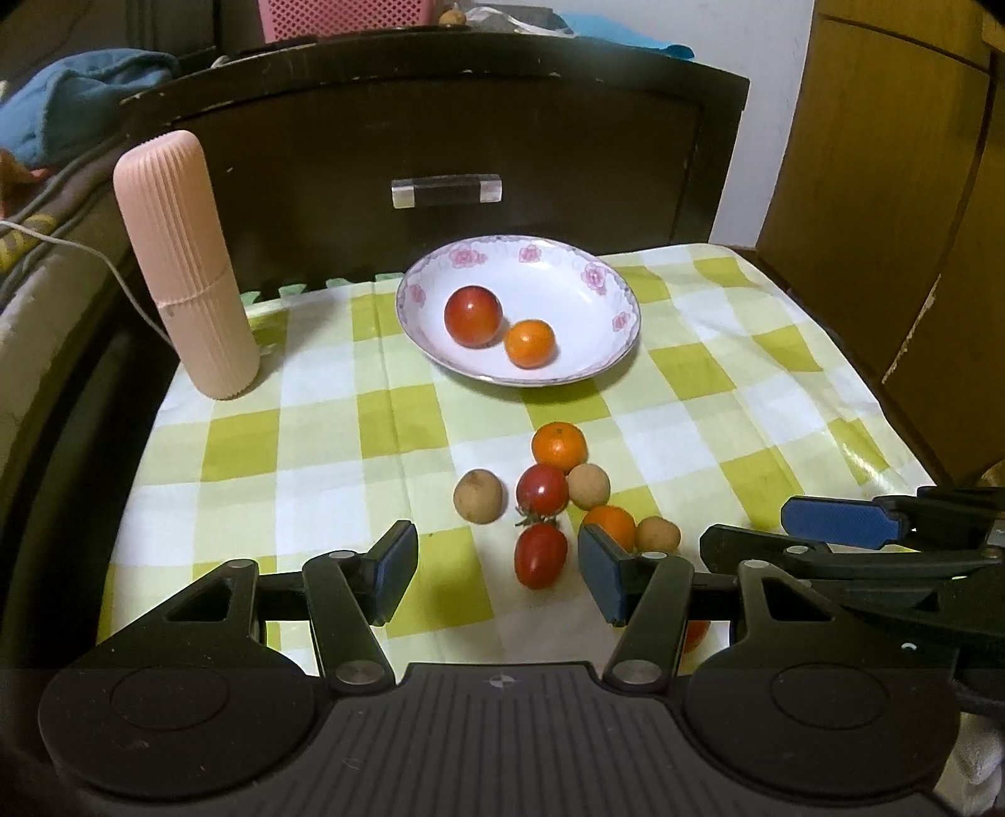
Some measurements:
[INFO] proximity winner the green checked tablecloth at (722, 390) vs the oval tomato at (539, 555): oval tomato
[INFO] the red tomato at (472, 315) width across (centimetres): 4.2
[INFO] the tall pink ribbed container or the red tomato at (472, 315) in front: tall pink ribbed container
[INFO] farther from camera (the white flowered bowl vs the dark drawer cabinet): white flowered bowl
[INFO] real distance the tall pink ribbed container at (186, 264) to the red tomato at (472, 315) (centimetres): 19.7
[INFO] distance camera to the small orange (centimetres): 32.1
